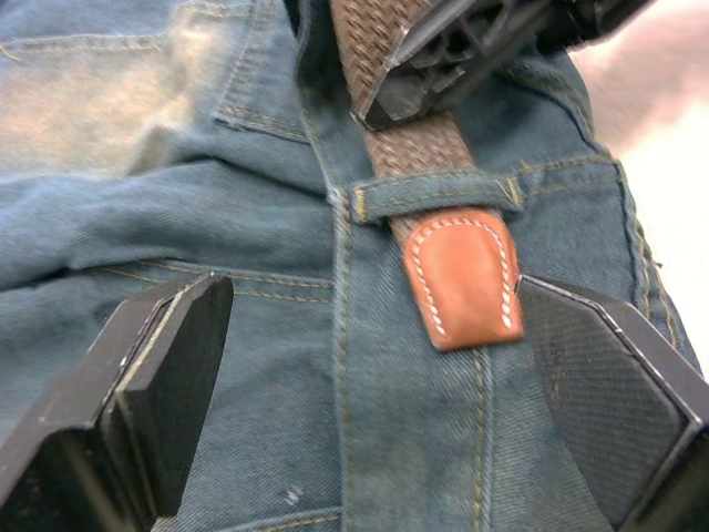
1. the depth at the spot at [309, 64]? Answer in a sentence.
The distance between the lens and the spot at [309, 64] is 16.0 centimeters.
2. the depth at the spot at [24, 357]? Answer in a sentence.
The distance between the lens and the spot at [24, 357] is 15.4 centimeters.
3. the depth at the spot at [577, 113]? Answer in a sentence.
The distance between the lens and the spot at [577, 113] is 15.4 centimeters.
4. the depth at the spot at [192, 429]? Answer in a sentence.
The distance between the lens and the spot at [192, 429] is 7.6 centimeters.
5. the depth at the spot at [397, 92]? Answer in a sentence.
The distance between the lens and the spot at [397, 92] is 13.3 centimeters.
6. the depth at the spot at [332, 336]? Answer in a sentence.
The distance between the lens and the spot at [332, 336] is 13.3 centimeters.
